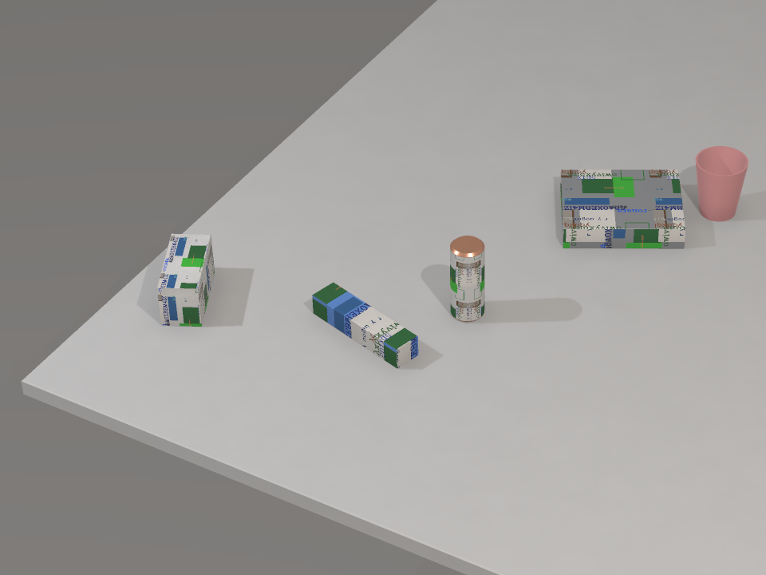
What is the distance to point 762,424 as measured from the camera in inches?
117.66

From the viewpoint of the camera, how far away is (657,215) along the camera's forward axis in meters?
3.33

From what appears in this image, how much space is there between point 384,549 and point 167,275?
0.86 meters

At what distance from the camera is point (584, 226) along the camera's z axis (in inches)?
130.28

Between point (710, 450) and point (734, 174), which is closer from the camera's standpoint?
point (710, 450)

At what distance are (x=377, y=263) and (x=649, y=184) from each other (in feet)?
1.56

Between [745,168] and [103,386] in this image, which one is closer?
[103,386]

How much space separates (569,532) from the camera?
9.278ft

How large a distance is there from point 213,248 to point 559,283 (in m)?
0.57

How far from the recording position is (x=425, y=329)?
10.432ft

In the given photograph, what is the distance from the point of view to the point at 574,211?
3.34 meters

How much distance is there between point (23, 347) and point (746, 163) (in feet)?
5.47

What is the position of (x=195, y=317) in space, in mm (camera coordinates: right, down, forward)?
(-290, 46, 3188)

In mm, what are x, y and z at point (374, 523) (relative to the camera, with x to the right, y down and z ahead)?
(-12, 328, 2854)

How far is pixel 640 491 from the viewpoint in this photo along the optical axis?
2.89 m

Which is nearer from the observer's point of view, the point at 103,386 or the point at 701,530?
the point at 701,530

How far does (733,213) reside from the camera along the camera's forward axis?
11.082ft
